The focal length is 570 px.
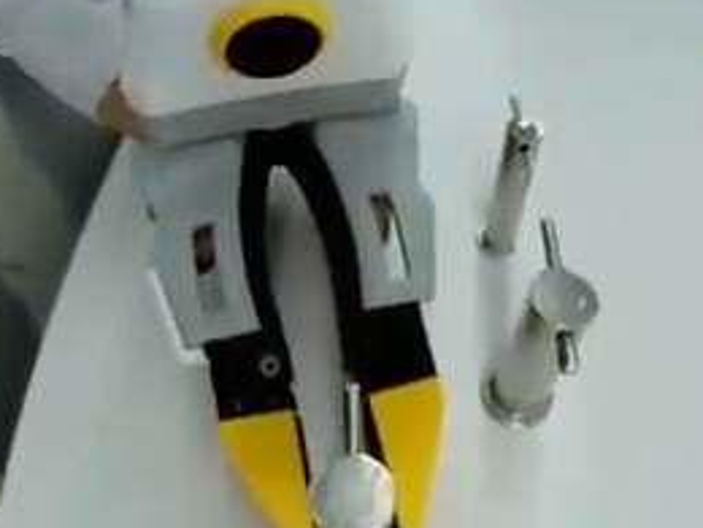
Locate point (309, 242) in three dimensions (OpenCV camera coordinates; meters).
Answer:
(-0.018, -0.009, 0.243)

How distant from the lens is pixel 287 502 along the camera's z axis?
0.463 feet

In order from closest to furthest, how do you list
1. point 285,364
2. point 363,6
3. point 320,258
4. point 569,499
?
point 363,6 < point 285,364 < point 569,499 < point 320,258

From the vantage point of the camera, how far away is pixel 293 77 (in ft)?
0.45

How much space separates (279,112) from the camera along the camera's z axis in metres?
0.15

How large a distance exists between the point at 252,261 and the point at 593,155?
19.7cm

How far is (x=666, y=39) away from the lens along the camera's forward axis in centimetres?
35.6

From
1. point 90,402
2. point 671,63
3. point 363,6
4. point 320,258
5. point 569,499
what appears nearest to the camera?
point 363,6

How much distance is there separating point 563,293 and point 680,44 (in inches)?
12.83

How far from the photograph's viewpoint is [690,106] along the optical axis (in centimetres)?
30.5

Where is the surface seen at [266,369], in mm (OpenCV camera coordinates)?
(-22, 28, 148)

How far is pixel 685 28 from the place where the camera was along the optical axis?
1.215 ft

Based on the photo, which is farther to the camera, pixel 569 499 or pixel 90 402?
pixel 90 402

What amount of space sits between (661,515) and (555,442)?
0.160 feet

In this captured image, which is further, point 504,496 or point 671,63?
point 671,63

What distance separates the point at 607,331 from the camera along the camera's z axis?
8.38 inches

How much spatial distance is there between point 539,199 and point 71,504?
0.23 meters

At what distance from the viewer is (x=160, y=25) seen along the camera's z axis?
0.11m

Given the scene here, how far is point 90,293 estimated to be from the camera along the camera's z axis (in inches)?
9.07

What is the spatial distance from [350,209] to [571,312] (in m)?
0.07

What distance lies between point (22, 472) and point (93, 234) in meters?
0.12

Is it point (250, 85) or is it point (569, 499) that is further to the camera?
point (569, 499)

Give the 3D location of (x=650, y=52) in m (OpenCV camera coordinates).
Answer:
(0.206, -0.151, 0.342)
